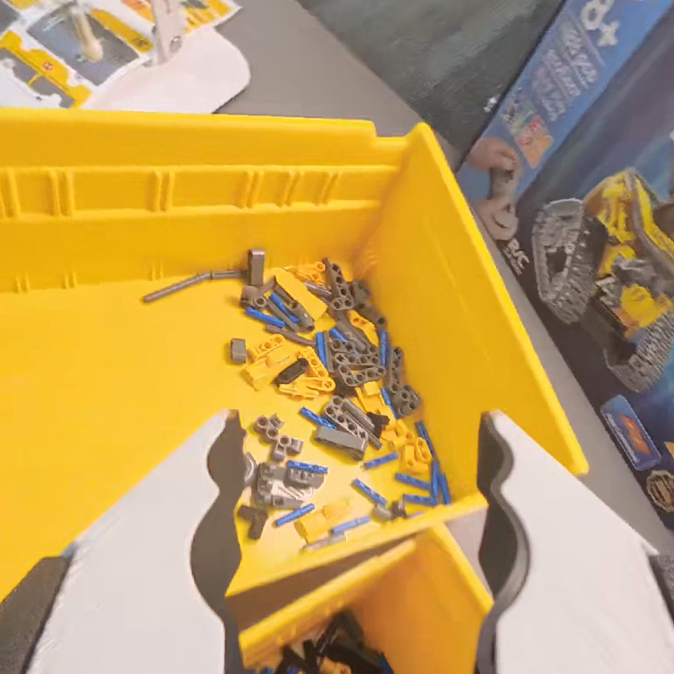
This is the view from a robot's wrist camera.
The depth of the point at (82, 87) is 429 millimeters.
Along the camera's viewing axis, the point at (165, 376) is 348 millimeters out.
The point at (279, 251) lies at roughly 404 millimeters from the camera.
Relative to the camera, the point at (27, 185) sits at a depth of 304 millimeters.
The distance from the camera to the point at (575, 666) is 66 millimeters.
